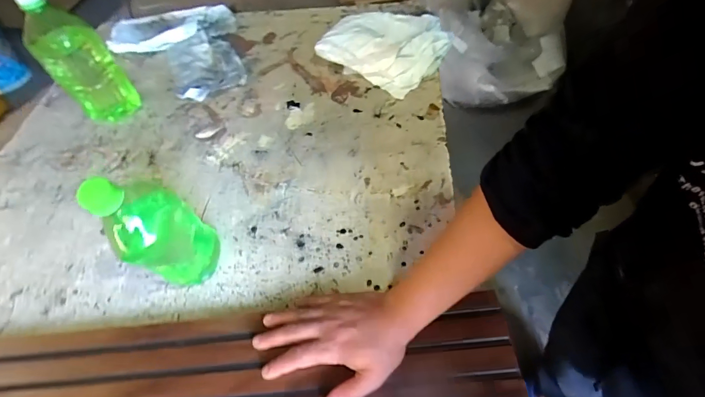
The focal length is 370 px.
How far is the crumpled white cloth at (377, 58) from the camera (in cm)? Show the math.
Endpoints: (314, 47), (449, 47)
Actual size ≈ 25.7 cm
Size in the image = 449 - 314 = 135 px
Distance = focal length · actual size / size in the image = 370 · 25.7 / 135 = 70.4 cm
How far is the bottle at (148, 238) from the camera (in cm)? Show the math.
Endpoints: (76, 193), (219, 258)
Actual size ≈ 17.3 cm
Size in the image = √((219 - 76)² + (258 - 193)²) = 157 px
Distance = focal length · actual size / size in the image = 370 · 17.3 / 157 = 40.8 cm
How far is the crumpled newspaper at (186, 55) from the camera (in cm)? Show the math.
Endpoints: (112, 52), (236, 52)
Actual size ≈ 25.9 cm
Size in the image = 236 - 112 = 124 px
Distance = focal length · actual size / size in the image = 370 · 25.9 / 124 = 77.3 cm
